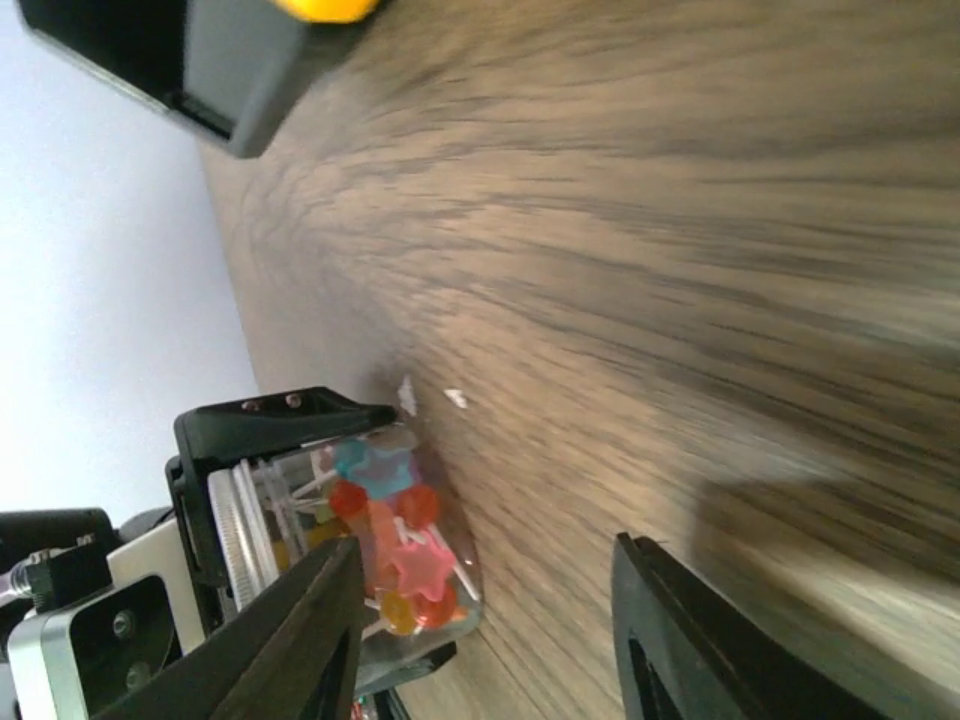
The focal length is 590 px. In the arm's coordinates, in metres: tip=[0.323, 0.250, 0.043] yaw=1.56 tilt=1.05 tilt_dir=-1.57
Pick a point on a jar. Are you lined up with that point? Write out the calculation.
Jar: at (375, 486)
Going straight down, the gripper lands at: (625, 512)
Error right in the image ~ -0.087 m
Error up in the image ~ -0.044 m, after correcting for the viewing angle (in raw pixels, the point is above the landing spot)
Image right, in the arm's axes = (cos(yaw), sin(yaw)) = (cos(1.56), sin(1.56)) = (0.011, 1.000)
Image up, in the arm's axes = (-sin(yaw), cos(yaw)) = (-1.000, 0.011)
Move = error right * image right + error up * image up = -0.087 * (0.011, 1.000) + (-0.044) * (-1.000, 0.011) = (0.043, -0.087) m
Goal = tip + move = (0.323, 0.250) + (0.043, -0.087) = (0.366, 0.163) m
Length of the move = sqrt(0.043**2 + (-0.087)**2) = 0.097 m
Lined up (within 0.02 m)? 0.097 >= 0.02, so no
